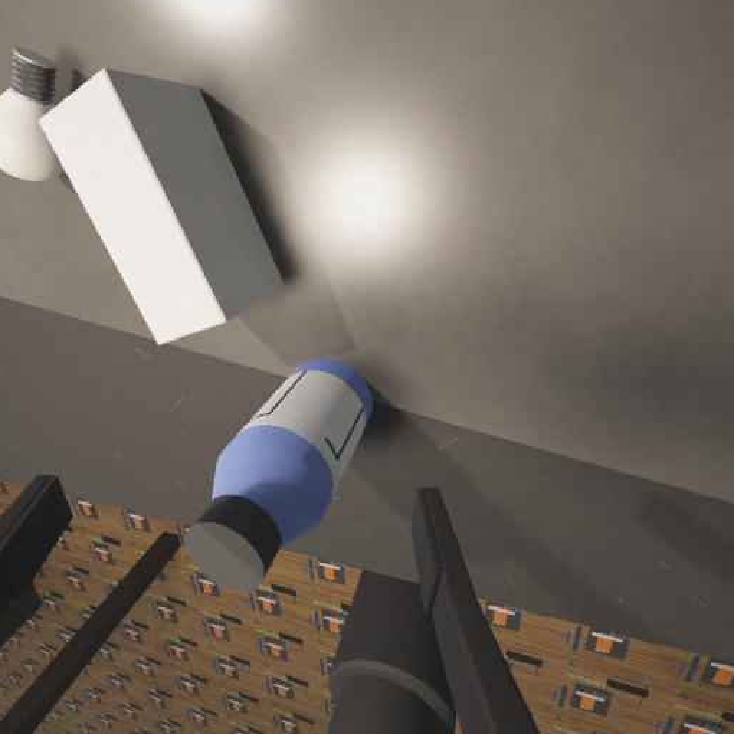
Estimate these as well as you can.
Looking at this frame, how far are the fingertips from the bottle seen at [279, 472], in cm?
4.2 cm
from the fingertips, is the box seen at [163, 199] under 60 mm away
no
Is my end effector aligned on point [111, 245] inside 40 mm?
no
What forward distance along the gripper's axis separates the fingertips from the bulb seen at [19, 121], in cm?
13.9 cm
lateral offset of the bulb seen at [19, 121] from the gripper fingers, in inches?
left by 4.7 in
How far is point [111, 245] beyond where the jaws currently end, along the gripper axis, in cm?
9.1 cm
